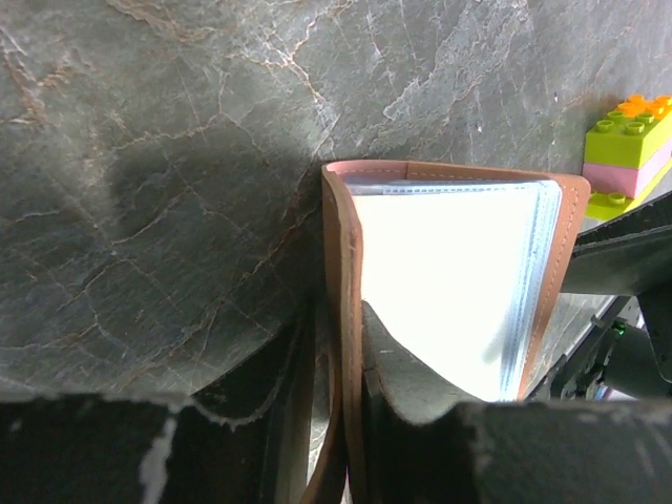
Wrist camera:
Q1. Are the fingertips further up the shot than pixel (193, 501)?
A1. Yes

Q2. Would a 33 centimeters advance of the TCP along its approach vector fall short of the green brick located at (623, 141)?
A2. No

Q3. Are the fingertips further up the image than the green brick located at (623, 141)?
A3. No

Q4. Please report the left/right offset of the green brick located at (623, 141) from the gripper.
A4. 16.8 centimeters right

